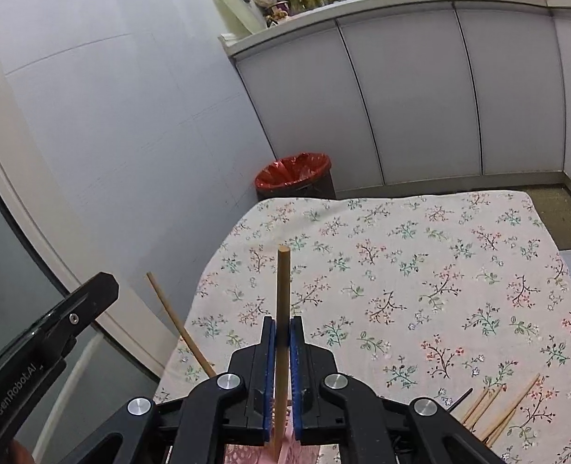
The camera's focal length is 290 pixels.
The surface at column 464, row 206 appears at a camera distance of 0.441 m.
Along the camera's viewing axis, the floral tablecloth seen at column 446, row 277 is 0.348 m out.
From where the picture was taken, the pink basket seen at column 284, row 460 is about 0.158 m away.
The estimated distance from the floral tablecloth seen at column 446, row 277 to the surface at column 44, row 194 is 0.540 m.
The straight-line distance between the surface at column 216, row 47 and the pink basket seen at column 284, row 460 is 1.066 m.
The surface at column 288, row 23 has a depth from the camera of 0.756 m.
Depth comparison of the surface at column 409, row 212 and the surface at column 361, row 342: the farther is the surface at column 409, row 212.
